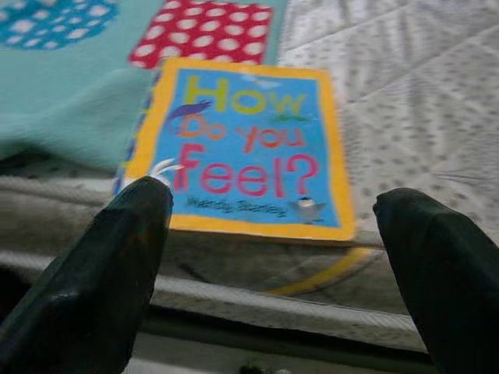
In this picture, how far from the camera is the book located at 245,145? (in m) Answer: The depth is 0.258 m.
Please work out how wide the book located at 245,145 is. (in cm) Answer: Around 16.9 cm, I'd say.
